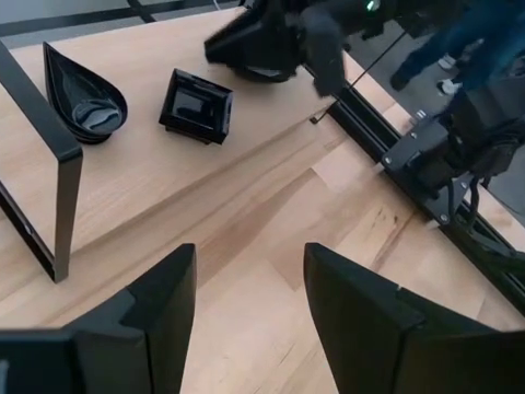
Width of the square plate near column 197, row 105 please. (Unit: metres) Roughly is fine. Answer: 0.06 metres, roughly.
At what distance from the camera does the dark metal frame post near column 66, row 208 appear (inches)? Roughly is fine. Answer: It's roughly 7 inches from the lens.
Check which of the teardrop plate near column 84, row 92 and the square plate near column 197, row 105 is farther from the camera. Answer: The square plate is farther.
